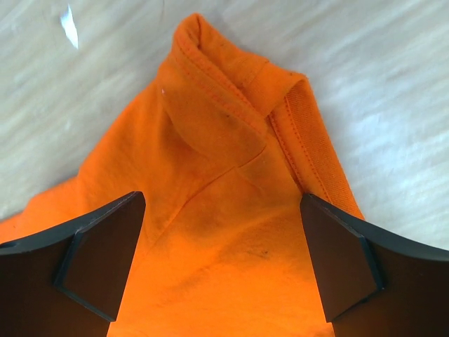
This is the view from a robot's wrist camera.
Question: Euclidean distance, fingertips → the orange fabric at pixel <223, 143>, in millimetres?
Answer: 32 millimetres

